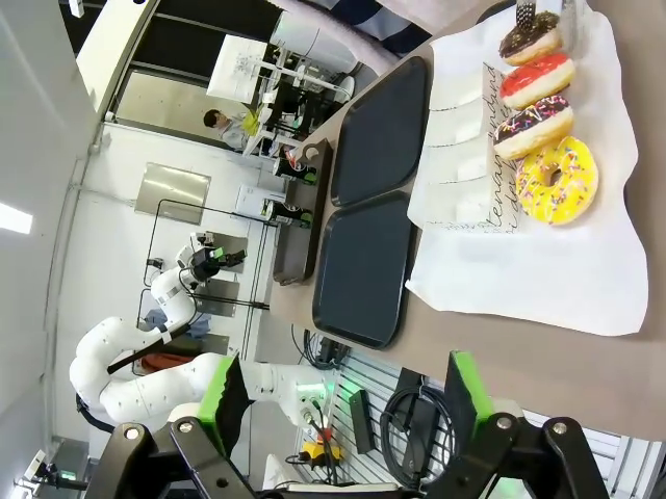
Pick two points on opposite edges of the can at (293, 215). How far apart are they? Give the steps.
Real size ~ 12.8 cm
Endpoints: (264, 208), (311, 220)
Apparent size = sqrt((311 - 264)**2 + (220 - 208)**2) = 49 px
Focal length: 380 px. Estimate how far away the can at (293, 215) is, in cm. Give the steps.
Distance from the camera = focal length * real size / apparent size = 380 * 12.8 / 49 = 99.3 cm
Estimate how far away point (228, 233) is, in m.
4.204
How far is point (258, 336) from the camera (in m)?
4.328
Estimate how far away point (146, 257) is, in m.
3.844
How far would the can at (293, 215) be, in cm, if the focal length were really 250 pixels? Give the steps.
Distance from the camera = focal length * real size / apparent size = 250 * 12.8 / 49 = 65.3 cm
